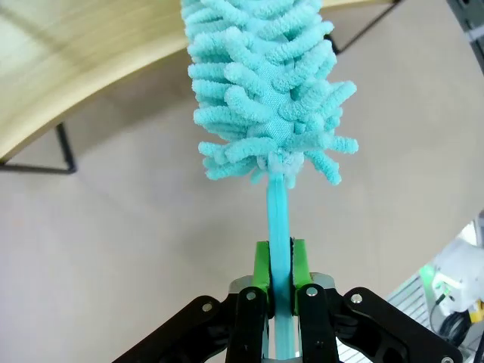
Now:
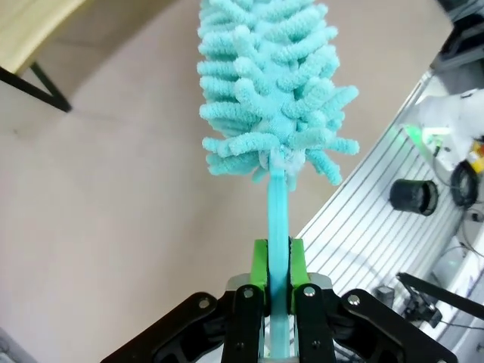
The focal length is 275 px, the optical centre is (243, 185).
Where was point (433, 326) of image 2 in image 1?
out of view
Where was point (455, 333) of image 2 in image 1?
out of view
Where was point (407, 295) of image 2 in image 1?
out of view
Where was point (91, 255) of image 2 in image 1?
[61, 309]
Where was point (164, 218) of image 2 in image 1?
[138, 311]
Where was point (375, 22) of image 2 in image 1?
[438, 165]
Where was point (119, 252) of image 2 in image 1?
[86, 319]
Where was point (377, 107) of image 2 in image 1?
[398, 264]
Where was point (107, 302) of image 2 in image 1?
[65, 349]
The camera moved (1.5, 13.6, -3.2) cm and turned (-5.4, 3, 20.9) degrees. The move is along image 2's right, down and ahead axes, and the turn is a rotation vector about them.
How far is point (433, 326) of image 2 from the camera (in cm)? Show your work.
Same point in image 1: out of view, so can't triangulate
Depth by eye ≈ 55.2 cm
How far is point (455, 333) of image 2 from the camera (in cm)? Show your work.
Same point in image 1: out of view, so can't triangulate
Depth by eye ≈ 58.0 cm
